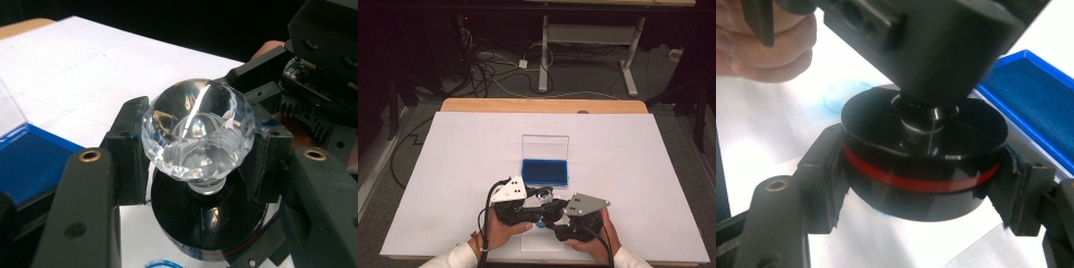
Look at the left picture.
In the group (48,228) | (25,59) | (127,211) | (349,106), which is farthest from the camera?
(25,59)

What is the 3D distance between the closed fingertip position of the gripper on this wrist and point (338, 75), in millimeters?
74

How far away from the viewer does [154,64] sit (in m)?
0.406

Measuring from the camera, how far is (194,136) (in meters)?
0.083

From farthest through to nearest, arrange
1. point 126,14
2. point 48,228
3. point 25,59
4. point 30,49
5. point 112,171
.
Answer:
point 126,14 → point 30,49 → point 25,59 → point 112,171 → point 48,228

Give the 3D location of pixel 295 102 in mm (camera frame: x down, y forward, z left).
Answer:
(-18, 135, -65)

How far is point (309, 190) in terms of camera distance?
6.3 centimetres

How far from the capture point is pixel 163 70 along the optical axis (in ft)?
1.285

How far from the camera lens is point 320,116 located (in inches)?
5.00

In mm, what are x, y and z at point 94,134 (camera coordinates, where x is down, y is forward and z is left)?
(1, 257, 90)

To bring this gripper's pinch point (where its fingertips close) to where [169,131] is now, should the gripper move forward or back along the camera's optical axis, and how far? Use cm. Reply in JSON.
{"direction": "back", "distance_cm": 2.2}

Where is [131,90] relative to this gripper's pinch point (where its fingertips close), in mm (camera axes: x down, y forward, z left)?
(-55, 226, 70)

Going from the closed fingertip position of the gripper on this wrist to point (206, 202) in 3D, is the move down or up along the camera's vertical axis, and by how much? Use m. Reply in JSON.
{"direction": "down", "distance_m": 0.034}

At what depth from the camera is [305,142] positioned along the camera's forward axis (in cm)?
15.5

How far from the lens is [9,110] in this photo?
268mm

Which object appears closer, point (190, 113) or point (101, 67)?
point (190, 113)

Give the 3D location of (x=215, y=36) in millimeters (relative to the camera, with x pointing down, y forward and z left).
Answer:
(-297, 735, -110)

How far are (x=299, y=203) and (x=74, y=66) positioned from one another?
372 millimetres

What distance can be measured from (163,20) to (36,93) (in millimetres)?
652

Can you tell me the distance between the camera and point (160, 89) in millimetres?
348

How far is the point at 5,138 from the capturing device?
0.697 feet

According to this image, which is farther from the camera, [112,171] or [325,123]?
[325,123]

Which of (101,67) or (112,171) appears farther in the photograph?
(101,67)

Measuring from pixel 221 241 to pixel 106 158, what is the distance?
61mm

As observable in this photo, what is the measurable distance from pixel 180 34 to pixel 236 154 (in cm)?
80.6

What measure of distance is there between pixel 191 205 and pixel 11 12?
2363 mm
